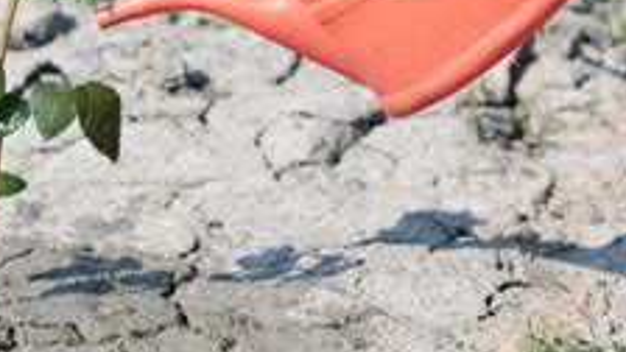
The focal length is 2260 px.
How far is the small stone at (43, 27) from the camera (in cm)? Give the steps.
Edges: (11, 48), (73, 15)
Actual span ≈ 11.4 cm
Apparent span = √((73 - 11)² + (48 - 15)²) = 70 px
Depth = focal length × actual span / apparent span = 2260 × 11.4 / 70 = 368.1 cm
